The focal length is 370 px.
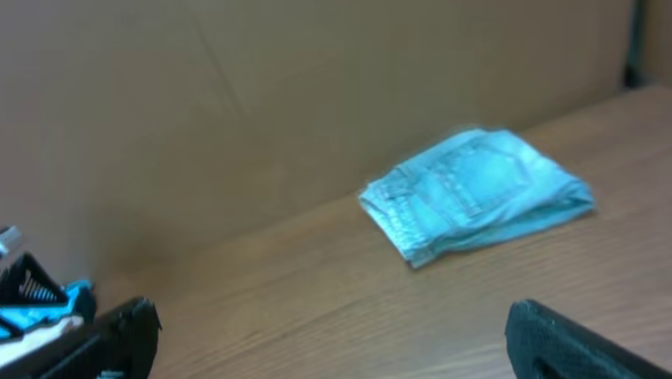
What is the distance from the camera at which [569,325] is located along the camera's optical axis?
76 mm

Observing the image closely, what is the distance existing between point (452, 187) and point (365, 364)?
27.8cm

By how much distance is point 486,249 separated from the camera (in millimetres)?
527

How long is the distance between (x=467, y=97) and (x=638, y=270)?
0.361 m

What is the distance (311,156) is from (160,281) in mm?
402

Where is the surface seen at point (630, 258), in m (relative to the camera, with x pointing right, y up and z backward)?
(0.347, -0.081, -0.442)

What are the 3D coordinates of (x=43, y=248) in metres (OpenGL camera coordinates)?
(-0.595, -0.119, -0.746)

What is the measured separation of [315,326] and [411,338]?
0.139 meters

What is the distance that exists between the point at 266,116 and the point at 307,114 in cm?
7.0

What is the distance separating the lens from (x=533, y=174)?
0.540 metres

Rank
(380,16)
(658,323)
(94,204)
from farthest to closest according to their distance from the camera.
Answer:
(94,204)
(380,16)
(658,323)

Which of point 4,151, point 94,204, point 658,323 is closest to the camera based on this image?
point 658,323

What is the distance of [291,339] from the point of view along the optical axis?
528 mm

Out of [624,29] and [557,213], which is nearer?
[557,213]

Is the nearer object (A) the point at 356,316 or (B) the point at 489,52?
(A) the point at 356,316

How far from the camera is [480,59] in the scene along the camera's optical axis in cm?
62.0

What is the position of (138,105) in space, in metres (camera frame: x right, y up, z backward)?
(-0.316, 0.135, -0.589)

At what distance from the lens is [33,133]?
0.595 metres

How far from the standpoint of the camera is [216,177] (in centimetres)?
69.1

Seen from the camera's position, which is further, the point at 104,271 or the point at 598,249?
the point at 104,271

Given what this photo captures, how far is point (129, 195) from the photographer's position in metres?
0.691

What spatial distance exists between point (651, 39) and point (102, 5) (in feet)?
2.868

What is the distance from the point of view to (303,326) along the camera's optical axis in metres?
0.539
